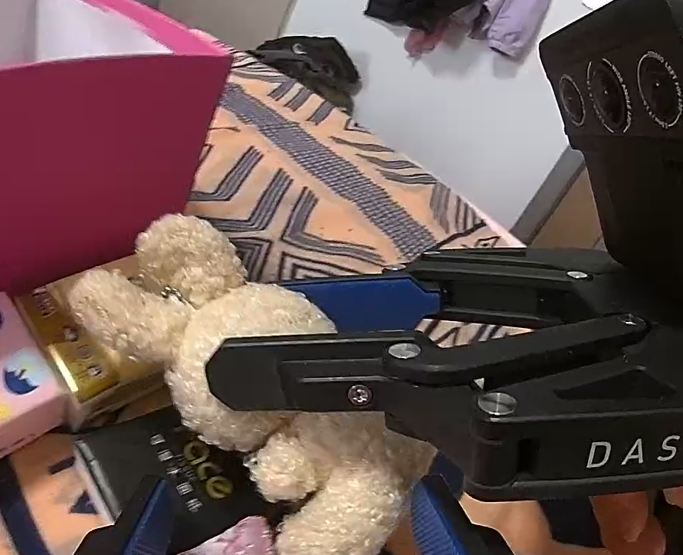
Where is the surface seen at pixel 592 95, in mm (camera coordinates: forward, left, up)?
(111, -69, 53)

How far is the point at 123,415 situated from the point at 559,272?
15.7cm

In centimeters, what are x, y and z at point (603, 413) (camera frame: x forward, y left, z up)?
(7.1, -4.7, -2.1)

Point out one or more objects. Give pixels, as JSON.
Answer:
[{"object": "black booklet", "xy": [175, 477]}]

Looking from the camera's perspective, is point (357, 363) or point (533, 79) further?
point (533, 79)

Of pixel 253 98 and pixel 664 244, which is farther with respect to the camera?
pixel 253 98

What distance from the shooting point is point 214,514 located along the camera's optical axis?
0.123m

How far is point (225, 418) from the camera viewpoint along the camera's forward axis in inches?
4.50

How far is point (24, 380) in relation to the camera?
0.117 meters

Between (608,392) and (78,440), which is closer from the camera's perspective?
(608,392)

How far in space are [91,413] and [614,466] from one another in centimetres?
14.7

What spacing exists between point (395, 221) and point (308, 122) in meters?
0.149

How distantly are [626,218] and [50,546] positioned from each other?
0.199m

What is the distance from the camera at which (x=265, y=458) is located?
0.386 ft

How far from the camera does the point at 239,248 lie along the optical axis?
24.4 cm

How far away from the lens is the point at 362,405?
0.098 meters

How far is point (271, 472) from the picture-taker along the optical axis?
0.117 meters

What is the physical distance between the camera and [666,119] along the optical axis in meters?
0.081
